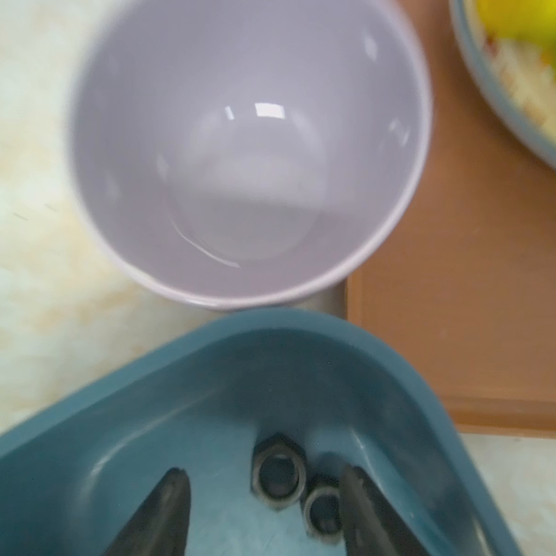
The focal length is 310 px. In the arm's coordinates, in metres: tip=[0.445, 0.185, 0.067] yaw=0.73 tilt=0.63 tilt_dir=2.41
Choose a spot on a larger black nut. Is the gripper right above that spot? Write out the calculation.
Larger black nut: pixel (279, 458)
Where the gripper would land: (275, 435)
Offset right in the image ≈ 0.001 m
Offset up in the image ≈ -0.009 m
Image right, in the arm's axes = (cos(yaw), sin(yaw)) = (cos(0.73), sin(0.73)) = (0.745, 0.667)
Image up, in the arm's axes = (-sin(yaw), cos(yaw)) = (-0.667, 0.745)
Move = offset right × image right + offset up × image up = 0.001 × (0.745, 0.667) + (-0.009) × (-0.667, 0.745) = (0.007, -0.006) m
Target = tip + move = (0.445, 0.185) + (0.007, -0.006) = (0.452, 0.179) m
Distance to move = √(0.007² + (-0.006)²) = 0.009 m
Lined up (within 0.02 m)? 0.009 < 0.02, so yes
